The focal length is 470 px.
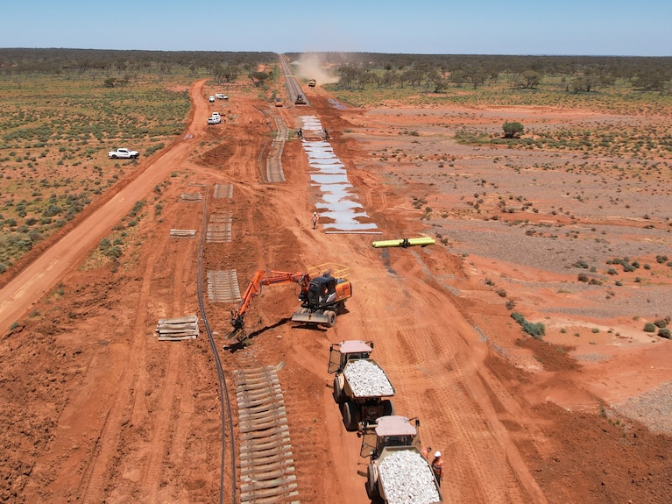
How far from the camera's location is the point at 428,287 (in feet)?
94.8

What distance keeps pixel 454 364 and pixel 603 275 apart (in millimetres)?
15177

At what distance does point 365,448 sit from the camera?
15.4m

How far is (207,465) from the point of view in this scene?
16.1 meters

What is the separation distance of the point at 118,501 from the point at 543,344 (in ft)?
64.7

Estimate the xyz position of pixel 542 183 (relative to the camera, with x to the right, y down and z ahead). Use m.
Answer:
(22.00, -7.29, 50.77)

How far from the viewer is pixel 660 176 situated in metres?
53.1

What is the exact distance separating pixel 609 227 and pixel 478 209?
10339 mm

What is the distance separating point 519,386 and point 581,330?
6.47 metres

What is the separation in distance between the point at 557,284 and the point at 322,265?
14.7 meters

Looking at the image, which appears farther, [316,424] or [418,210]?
[418,210]

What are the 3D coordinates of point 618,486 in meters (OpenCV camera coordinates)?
(9.33, 7.75, 15.86)

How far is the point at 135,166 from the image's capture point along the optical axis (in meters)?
52.4

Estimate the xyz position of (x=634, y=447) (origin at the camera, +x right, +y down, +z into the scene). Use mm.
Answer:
(10858, 7107, 17441)

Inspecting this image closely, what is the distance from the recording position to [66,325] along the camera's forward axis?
76.3ft

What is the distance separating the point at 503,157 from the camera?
203ft

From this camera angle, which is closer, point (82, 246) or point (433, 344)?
point (433, 344)

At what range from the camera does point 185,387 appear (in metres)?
19.7

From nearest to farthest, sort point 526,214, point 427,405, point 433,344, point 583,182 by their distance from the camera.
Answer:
point 427,405
point 433,344
point 526,214
point 583,182

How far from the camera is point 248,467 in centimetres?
1615

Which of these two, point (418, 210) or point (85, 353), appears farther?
point (418, 210)

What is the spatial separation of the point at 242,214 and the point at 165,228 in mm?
6548

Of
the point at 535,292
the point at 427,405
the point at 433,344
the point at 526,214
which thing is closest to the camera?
the point at 427,405
